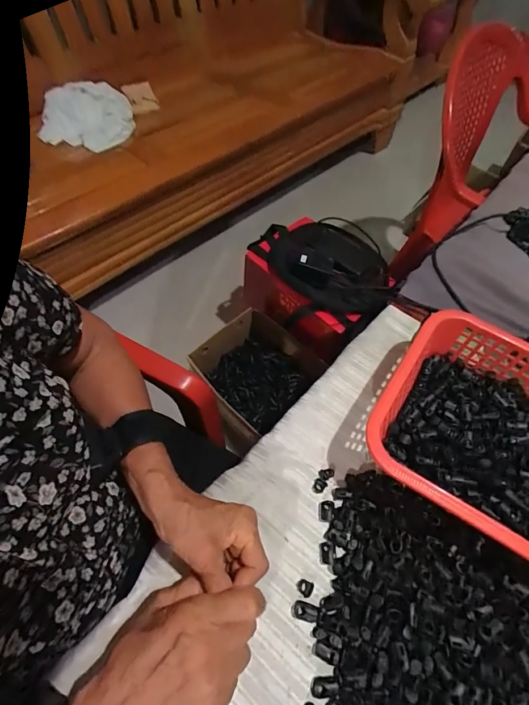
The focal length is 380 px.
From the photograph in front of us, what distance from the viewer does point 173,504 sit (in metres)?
0.314

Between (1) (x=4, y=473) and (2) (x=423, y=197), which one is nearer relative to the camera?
(1) (x=4, y=473)

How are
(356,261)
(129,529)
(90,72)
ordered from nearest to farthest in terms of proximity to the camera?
1. (129,529)
2. (356,261)
3. (90,72)

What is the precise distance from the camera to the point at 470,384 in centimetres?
44.4

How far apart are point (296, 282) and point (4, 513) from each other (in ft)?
2.100

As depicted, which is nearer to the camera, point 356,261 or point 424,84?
point 356,261

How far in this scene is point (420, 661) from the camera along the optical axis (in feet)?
1.008

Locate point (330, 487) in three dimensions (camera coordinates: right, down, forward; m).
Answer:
(0.069, 0.143, 0.400)

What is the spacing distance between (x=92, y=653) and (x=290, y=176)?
1.202 m

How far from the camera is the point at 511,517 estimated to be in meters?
0.353

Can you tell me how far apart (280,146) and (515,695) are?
3.790 feet

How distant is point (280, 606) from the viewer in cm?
34.7

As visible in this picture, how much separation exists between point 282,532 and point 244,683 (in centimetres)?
12.0

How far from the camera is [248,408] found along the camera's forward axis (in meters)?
0.881

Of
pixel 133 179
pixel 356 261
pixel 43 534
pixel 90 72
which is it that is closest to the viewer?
pixel 43 534

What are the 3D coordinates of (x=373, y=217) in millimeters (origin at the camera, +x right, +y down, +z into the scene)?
(372, -461, 1292)

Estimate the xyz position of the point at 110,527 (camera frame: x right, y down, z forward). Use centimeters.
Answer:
(-13.9, 15.7, 34.0)

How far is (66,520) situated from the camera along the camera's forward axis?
0.303m

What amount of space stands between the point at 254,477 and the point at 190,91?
114.9 centimetres

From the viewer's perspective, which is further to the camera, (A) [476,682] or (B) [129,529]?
(B) [129,529]

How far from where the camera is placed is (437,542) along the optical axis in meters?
0.359

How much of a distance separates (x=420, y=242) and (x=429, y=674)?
0.792 metres

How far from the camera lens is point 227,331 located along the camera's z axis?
926mm
